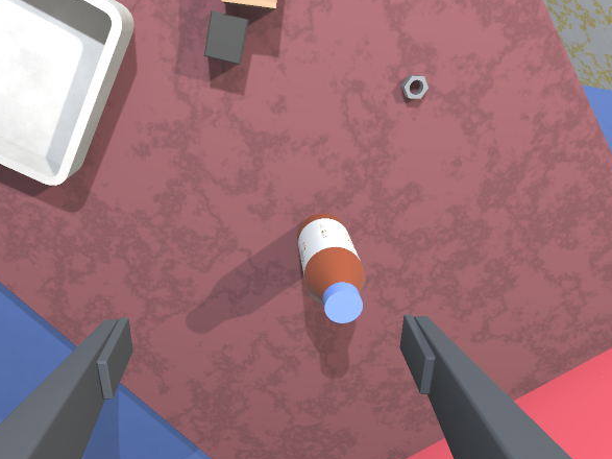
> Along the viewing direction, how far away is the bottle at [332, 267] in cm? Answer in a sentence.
It's roughly 38.4 centimetres from the lens.
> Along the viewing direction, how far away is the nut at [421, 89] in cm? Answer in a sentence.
It's roughly 43.5 centimetres from the lens.
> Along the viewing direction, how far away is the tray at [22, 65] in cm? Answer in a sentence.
It's roughly 39.6 centimetres from the lens.
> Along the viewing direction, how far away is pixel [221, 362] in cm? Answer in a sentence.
It's roughly 54.3 centimetres from the lens.
